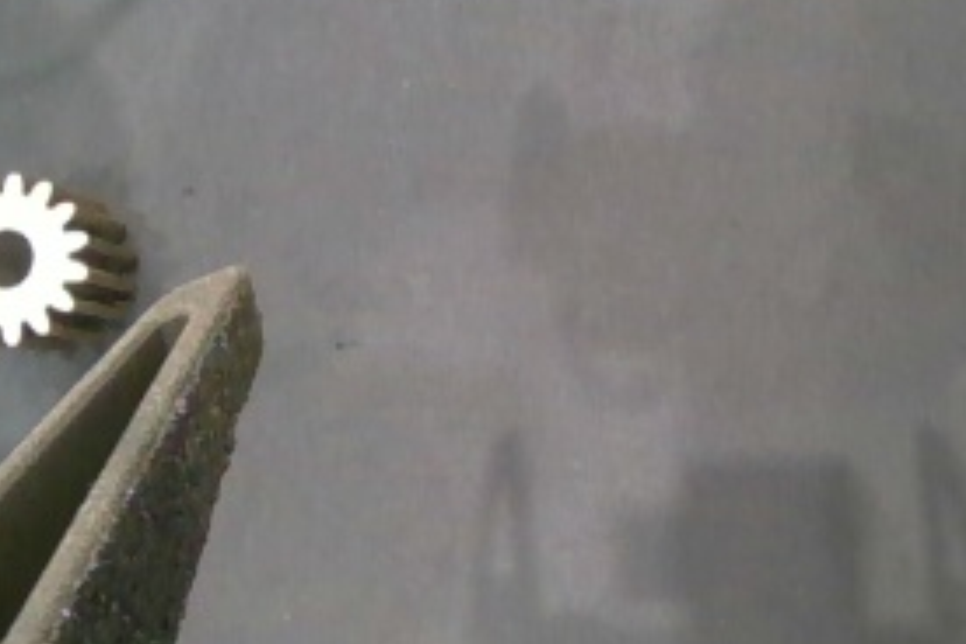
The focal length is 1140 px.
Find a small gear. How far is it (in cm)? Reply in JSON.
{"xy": [33, 264], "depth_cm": 28.5}
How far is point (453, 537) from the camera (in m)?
0.283
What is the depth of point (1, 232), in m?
0.275
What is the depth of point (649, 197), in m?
0.284
